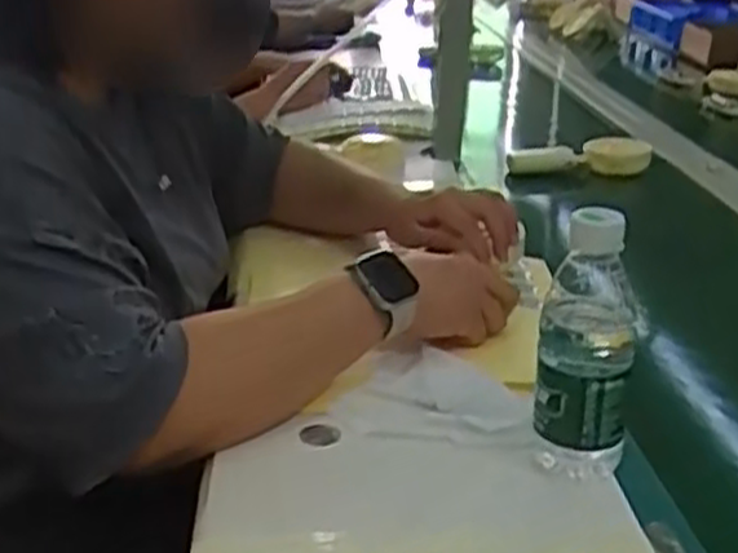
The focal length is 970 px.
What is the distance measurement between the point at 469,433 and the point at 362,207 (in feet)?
1.369

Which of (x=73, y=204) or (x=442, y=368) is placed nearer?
(x=73, y=204)

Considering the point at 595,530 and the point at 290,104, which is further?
the point at 290,104

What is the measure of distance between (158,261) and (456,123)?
0.561 m

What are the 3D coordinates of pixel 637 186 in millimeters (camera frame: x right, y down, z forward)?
(359, -120, 1320)

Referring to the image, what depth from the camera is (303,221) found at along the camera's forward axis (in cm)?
111.3

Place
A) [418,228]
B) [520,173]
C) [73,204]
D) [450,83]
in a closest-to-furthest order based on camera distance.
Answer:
[73,204] → [418,228] → [450,83] → [520,173]

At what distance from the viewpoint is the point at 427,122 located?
1.464 meters

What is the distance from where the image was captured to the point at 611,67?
2.579 m

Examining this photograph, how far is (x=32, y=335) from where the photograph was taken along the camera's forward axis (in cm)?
62.4

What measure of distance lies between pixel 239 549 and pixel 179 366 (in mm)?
120

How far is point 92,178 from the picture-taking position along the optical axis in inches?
28.90

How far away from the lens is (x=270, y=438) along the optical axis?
694mm

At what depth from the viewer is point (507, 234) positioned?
895 mm

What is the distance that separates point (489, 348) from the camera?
2.604 feet

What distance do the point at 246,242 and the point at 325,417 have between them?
1.160ft

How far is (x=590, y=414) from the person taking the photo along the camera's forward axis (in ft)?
2.007

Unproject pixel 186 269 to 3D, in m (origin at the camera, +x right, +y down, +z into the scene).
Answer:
(-0.174, -0.007, 0.924)

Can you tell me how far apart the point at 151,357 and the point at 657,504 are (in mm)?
327

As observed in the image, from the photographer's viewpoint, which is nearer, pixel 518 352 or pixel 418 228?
pixel 518 352

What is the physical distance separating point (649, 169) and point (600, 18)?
4.234 ft

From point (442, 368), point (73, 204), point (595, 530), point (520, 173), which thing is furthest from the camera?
point (520, 173)

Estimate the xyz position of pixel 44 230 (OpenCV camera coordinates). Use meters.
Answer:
(-0.222, -0.031, 0.657)
